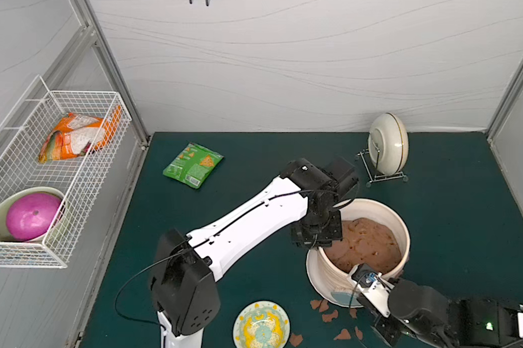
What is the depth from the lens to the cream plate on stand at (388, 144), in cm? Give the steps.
Opposite edges: (388, 112), (388, 176)
Real size ≈ 17.7 cm
Apparent size = 176 - 112 = 64 px
Focal length ≈ 370 px
Distance = focal length × real size / apparent size = 370 × 17.7 / 64 = 102.3 cm
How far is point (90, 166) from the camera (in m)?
0.666
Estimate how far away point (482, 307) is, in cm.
52.3
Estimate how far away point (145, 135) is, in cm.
124.6
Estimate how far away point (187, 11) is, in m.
0.944
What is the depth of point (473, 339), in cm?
50.2
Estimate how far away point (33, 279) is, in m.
0.738
